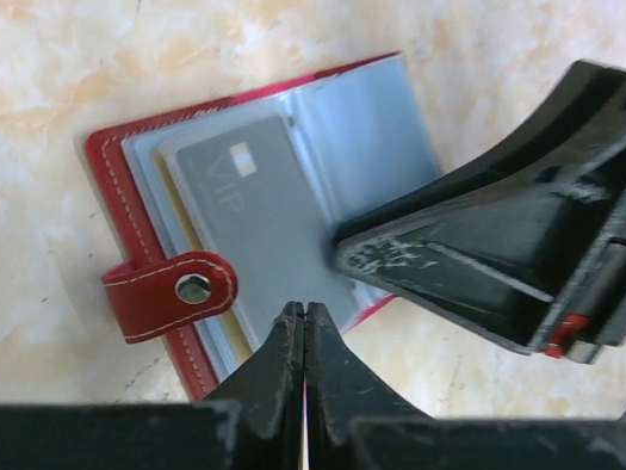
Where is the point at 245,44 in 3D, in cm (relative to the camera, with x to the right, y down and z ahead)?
(-2.7, -7.4, 20.2)

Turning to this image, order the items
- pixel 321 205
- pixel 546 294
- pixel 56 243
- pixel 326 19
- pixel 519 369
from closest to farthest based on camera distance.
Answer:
pixel 56 243
pixel 546 294
pixel 321 205
pixel 326 19
pixel 519 369

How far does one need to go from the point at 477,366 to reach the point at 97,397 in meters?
0.197

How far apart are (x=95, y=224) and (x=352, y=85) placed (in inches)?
5.01

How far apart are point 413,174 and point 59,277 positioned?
16.2 cm

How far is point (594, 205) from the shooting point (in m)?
0.170

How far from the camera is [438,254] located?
189 mm

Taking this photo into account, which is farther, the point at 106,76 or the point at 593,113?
the point at 593,113

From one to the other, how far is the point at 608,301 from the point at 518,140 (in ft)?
0.226

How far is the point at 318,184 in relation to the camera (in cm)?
20.7

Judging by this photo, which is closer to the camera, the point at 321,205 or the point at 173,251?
the point at 173,251

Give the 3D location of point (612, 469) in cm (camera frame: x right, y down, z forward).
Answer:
(1.8, 1.4, 3.1)

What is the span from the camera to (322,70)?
0.225 meters

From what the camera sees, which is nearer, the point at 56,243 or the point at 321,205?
the point at 56,243

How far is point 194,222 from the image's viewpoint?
0.550ft

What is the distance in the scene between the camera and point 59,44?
15.8 centimetres

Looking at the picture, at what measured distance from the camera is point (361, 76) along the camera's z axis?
0.770 ft

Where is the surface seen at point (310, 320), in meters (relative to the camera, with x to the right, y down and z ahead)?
(-0.001, 0.021, 0.128)

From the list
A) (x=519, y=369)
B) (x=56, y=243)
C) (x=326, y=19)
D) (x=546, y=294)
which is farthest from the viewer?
(x=519, y=369)

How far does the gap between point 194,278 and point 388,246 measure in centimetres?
7.2

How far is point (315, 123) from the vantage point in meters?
0.213

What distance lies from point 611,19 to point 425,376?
1.245 ft

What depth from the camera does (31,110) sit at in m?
0.151
